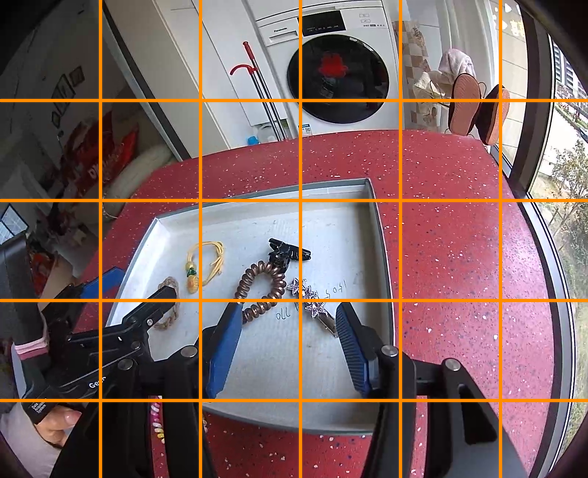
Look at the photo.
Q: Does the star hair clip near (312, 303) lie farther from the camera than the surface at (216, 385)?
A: Yes
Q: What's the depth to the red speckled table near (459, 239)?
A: 0.172 m
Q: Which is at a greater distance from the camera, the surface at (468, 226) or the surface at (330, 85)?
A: The surface at (330, 85)
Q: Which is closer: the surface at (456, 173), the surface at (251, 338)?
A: The surface at (251, 338)
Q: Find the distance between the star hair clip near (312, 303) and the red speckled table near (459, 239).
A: 0.156 m
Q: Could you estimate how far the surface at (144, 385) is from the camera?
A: 0.060 m
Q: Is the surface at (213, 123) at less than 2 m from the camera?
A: Yes
